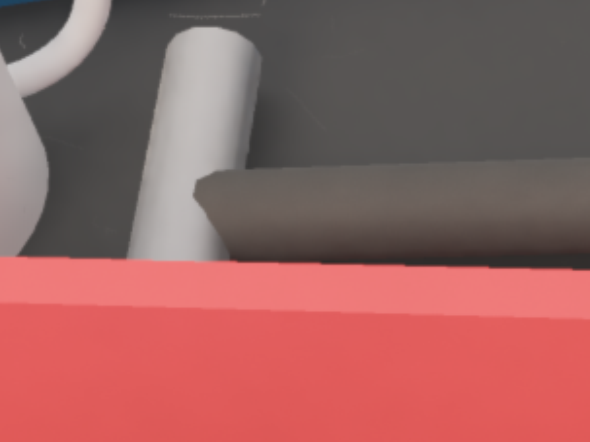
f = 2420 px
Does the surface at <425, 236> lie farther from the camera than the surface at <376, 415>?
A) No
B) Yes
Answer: B) Yes
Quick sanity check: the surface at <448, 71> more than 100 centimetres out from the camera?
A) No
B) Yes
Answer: A) No
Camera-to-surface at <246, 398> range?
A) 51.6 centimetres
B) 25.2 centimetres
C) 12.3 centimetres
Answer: A) 51.6 centimetres
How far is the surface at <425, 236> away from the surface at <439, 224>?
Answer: 0.5 centimetres.
